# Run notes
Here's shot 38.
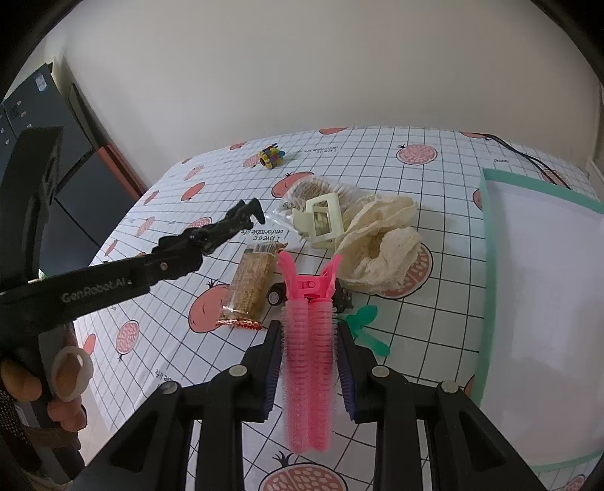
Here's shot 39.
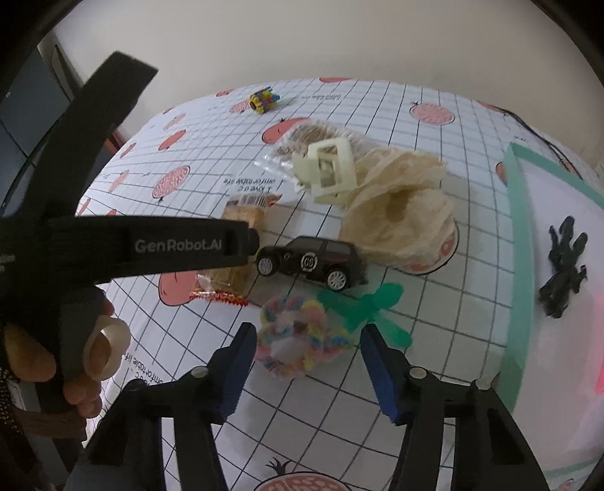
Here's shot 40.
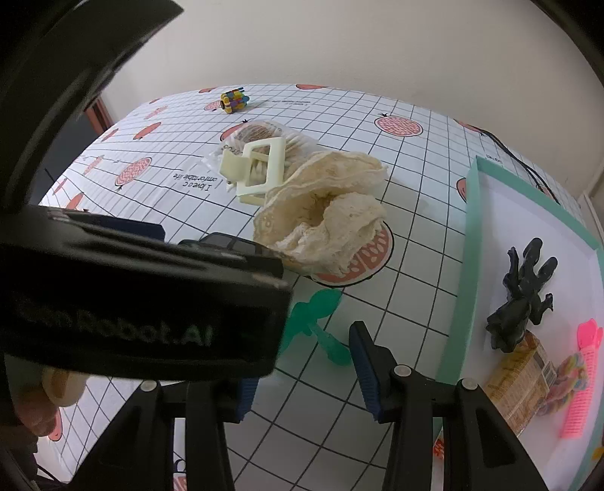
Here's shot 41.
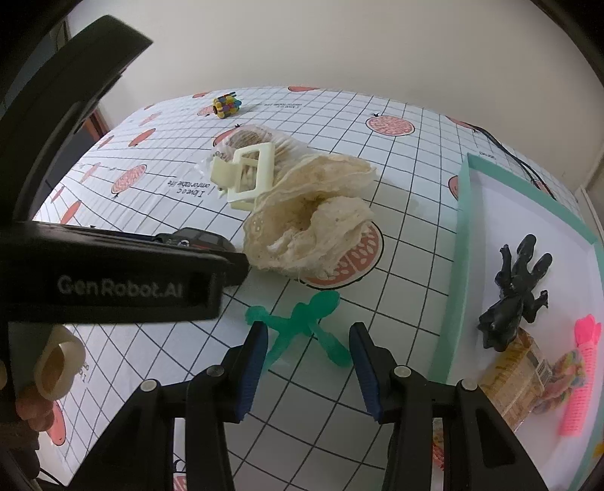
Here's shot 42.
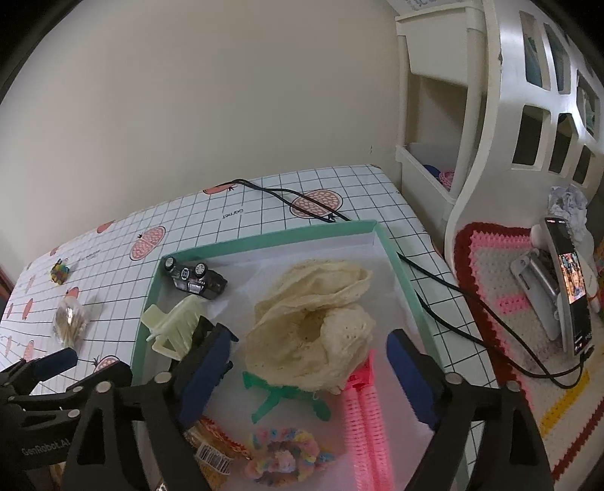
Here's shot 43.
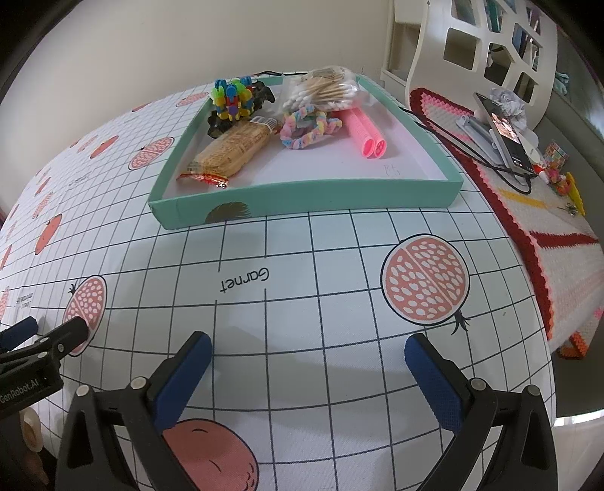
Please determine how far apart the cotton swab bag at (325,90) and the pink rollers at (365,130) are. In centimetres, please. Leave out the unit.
5.8
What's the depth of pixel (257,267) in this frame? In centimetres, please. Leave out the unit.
13.8
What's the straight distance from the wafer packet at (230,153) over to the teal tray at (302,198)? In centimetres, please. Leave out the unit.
7.6
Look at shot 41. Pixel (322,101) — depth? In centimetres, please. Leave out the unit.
30.2
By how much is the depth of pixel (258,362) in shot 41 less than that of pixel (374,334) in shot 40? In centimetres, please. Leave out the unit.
3.3
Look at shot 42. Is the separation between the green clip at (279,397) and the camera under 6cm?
no
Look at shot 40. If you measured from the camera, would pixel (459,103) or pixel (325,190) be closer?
pixel (325,190)
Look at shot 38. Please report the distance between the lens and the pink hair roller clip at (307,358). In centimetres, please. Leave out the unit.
10.3
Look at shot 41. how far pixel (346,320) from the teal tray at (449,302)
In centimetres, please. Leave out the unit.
6.9
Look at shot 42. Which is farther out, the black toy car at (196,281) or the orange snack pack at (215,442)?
black toy car
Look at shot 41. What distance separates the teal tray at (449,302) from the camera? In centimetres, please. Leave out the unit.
12.8
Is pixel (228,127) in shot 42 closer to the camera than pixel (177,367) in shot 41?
no
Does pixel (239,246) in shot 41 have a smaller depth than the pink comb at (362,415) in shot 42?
no
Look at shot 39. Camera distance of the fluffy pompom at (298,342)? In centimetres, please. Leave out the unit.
12.1
